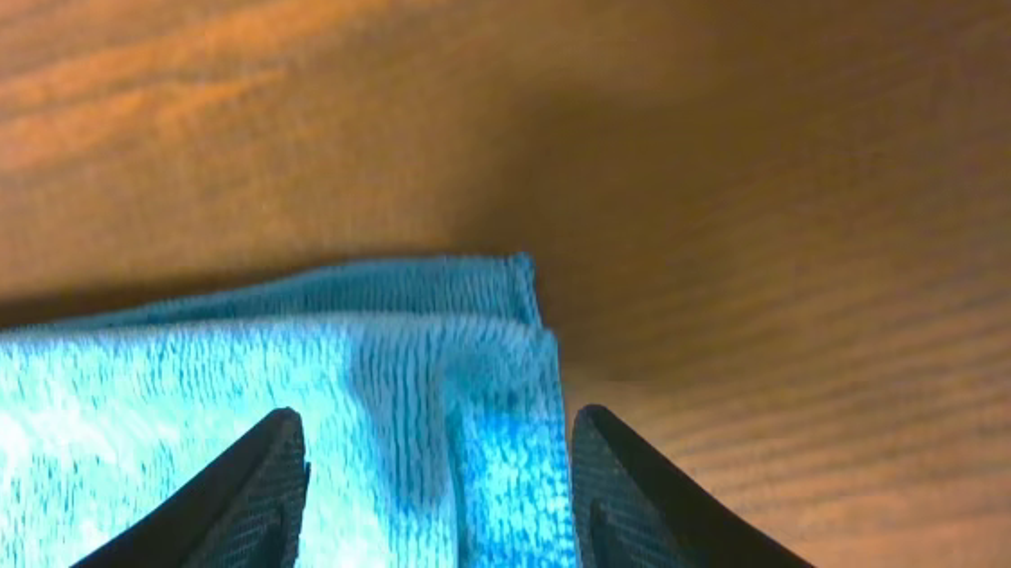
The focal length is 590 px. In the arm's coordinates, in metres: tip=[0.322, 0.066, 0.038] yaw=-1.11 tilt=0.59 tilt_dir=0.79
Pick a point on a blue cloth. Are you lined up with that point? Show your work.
Blue cloth: pixel (42, 426)
Going straight down, the gripper lands at: (458, 424)
Gap right in the picture ≈ -0.105 m
Gap up in the picture ≈ -0.006 m
Picture right, in the arm's axes = (cos(yaw), sin(yaw)) = (cos(-1.11), sin(-1.11)) = (0.445, -0.896)
Picture up, in the arm's axes = (-sin(yaw), cos(yaw)) = (0.896, 0.445)
Move = gap right × picture right + gap up × picture up = -0.105 × (0.445, -0.896) + (-0.006) × (0.896, 0.445) = (-0.052, 0.091) m
New position = tip + move = (0.322, 0.066) + (-0.052, 0.091) = (0.270, 0.157) m
Distance to move = √((-0.052)² + 0.091²) = 0.105 m
Lined up (within 0.02 m)? 0.105 ≥ 0.02, so no
